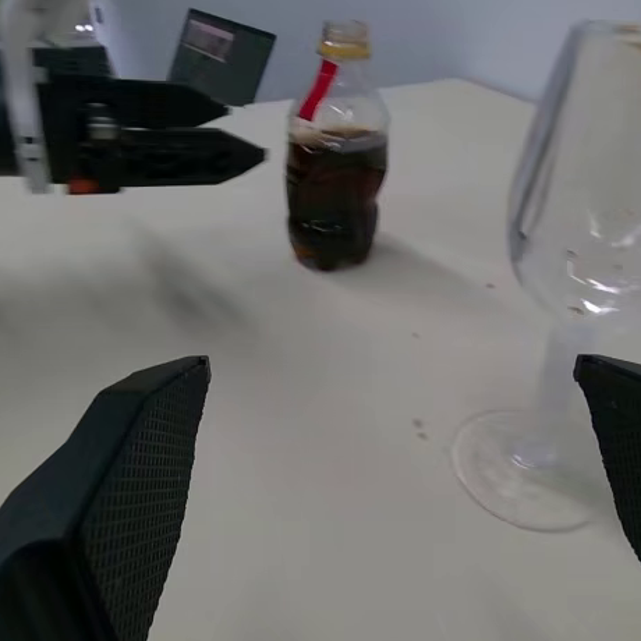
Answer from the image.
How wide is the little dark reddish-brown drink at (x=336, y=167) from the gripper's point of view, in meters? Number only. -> 0.057
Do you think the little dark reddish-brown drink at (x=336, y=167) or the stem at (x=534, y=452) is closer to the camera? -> stem
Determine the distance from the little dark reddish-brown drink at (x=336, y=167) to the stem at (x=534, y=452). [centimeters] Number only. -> 19.7
